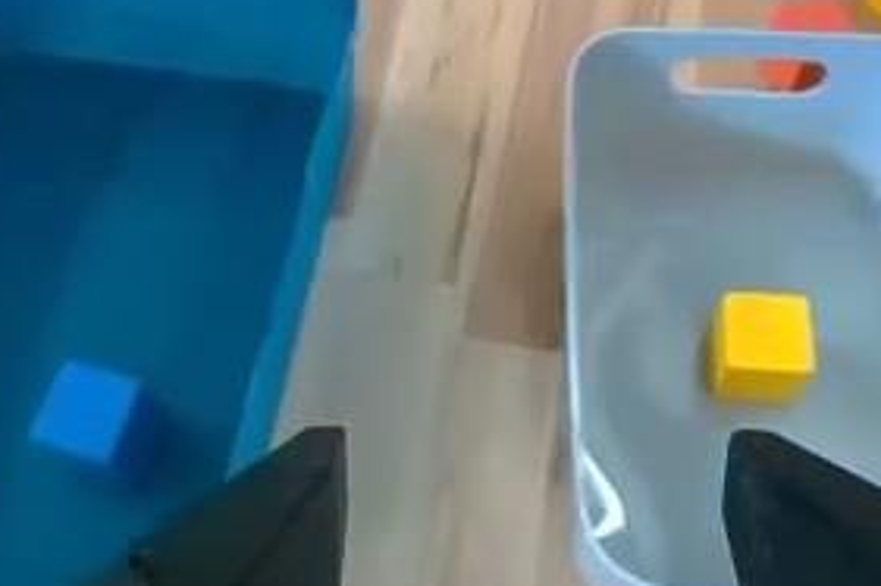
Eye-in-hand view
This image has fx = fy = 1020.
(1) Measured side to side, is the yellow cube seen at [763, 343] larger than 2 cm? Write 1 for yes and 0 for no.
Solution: 1
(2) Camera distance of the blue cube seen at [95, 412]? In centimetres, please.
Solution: roughly 34.0 cm
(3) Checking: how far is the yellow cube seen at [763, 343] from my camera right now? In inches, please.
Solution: roughly 14.0 in
